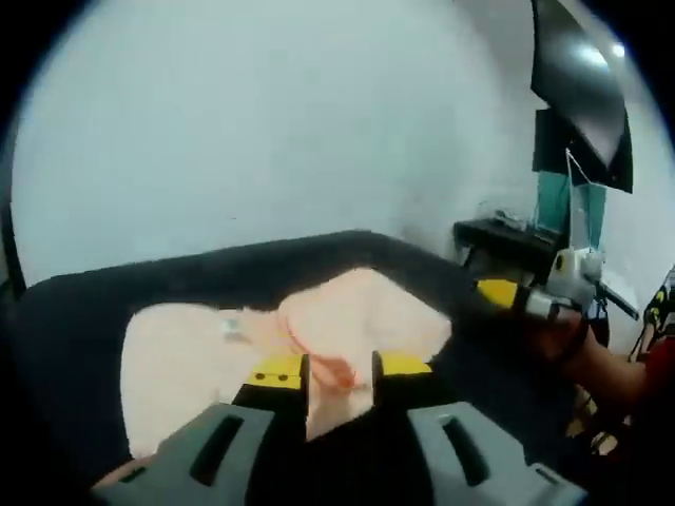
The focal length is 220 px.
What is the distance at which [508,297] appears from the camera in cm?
20.3

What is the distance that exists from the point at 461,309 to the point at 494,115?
1.523 metres

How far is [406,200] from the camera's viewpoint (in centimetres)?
84.1

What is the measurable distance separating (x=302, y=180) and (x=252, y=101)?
25.7 centimetres

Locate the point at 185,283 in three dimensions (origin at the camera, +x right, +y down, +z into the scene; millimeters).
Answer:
(-279, 52, 324)

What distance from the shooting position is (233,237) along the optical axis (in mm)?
515

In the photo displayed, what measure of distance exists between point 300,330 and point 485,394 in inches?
9.01

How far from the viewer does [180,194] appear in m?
0.399

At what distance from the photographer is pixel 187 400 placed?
13.0cm

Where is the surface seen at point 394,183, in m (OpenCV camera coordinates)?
(0.194, -0.256, 0.774)

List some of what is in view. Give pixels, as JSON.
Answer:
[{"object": "dark table", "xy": [127, 290]}]

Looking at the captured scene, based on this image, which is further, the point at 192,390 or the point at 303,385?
the point at 192,390

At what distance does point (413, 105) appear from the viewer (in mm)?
682

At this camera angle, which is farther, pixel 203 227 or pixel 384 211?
pixel 384 211

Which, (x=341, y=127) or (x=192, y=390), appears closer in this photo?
(x=192, y=390)

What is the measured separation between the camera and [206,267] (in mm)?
395

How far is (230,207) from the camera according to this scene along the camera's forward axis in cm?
48.6

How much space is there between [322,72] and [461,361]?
2.331 ft
